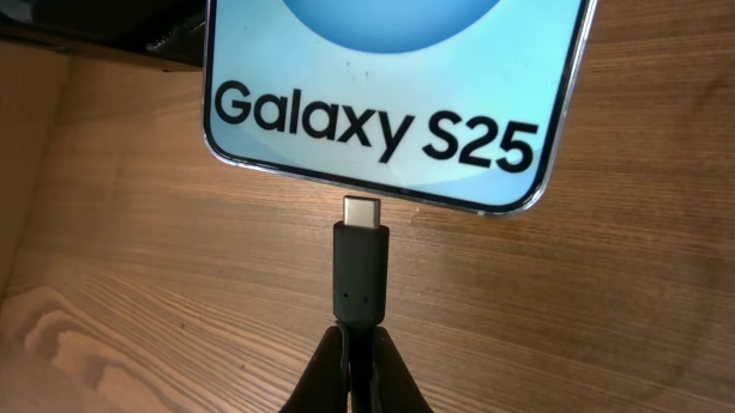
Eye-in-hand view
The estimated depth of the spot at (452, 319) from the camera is 310 millimeters.
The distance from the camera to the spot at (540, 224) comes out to 294 millimeters.
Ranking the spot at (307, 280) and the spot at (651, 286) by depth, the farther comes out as the spot at (307, 280).
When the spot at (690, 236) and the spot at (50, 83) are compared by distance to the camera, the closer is the spot at (690, 236).
